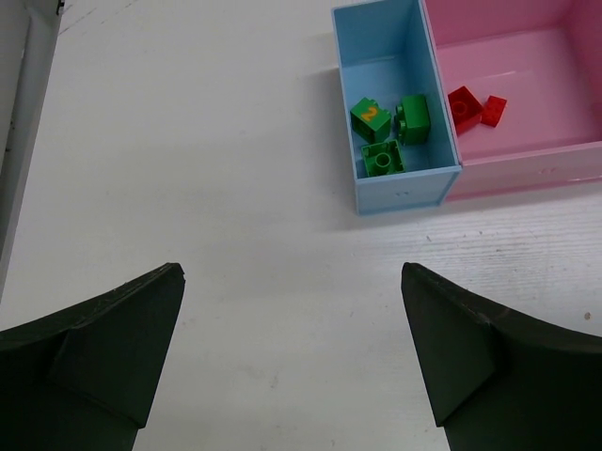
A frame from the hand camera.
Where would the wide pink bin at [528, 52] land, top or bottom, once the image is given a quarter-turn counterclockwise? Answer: top
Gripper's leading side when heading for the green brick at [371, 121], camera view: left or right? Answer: right
